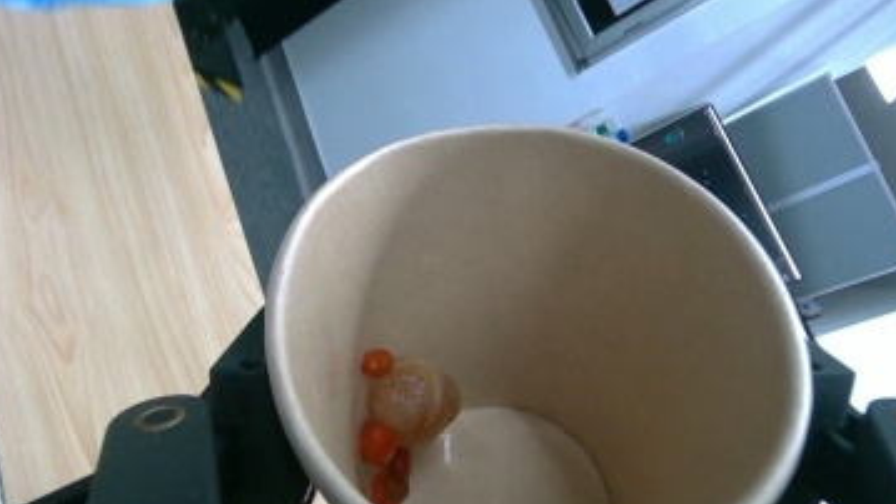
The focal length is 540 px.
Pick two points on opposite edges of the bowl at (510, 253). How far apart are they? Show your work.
True size ≈ 6.9 cm
Edges: (268, 350), (804, 350)
Size in the image = 804 - 268 = 536 px
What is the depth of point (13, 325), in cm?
32.5
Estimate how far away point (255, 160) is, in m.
1.592
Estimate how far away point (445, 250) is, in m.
0.114
